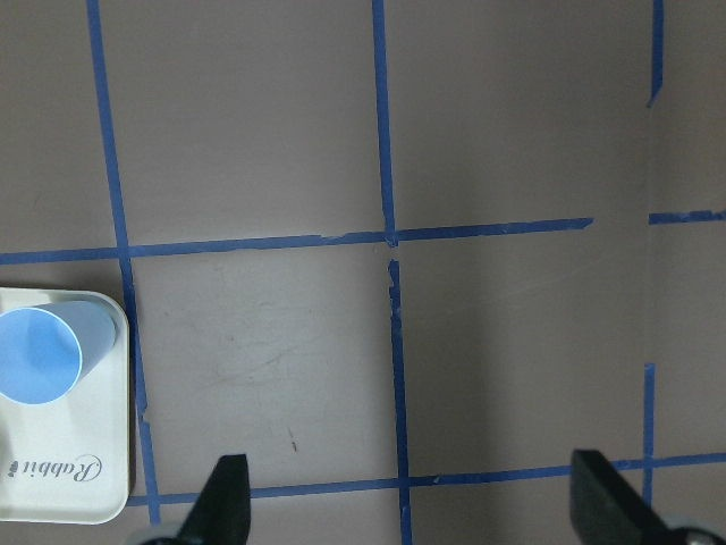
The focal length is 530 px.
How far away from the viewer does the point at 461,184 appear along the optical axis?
1.548 feet

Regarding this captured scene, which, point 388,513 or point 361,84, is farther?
point 388,513

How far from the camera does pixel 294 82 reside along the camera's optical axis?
1.491ft

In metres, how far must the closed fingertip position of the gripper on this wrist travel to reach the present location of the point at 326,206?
0.336

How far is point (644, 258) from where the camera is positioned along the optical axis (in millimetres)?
488

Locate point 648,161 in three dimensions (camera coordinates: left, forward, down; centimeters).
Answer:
(-25.5, 47.5, -10.2)

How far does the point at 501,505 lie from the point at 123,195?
46.0cm

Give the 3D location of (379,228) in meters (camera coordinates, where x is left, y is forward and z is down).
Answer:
(-0.012, 0.475, -0.041)

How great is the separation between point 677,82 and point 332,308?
36.8cm

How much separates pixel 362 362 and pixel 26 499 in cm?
34.5

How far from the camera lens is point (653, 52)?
18.19 inches

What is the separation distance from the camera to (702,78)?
0.467m

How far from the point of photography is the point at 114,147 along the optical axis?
457mm

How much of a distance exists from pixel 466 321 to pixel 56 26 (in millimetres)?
439

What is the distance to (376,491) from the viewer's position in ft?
1.675

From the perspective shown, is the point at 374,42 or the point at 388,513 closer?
the point at 374,42

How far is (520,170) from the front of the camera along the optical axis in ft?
1.548

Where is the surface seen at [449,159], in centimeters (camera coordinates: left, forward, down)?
(-7.4, 46.8, -10.2)

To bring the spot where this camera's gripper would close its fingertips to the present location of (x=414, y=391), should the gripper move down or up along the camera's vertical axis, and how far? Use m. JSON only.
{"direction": "down", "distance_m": 0.053}

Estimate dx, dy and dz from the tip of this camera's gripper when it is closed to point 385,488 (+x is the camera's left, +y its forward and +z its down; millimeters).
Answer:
(-6, 350, 150)

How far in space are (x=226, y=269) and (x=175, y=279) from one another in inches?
1.84

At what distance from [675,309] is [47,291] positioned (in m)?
0.576

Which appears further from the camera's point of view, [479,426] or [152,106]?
[479,426]

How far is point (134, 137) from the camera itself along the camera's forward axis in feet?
1.497

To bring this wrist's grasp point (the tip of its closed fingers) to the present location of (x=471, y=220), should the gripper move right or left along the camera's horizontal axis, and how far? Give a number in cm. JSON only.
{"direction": "right", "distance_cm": 8.3}
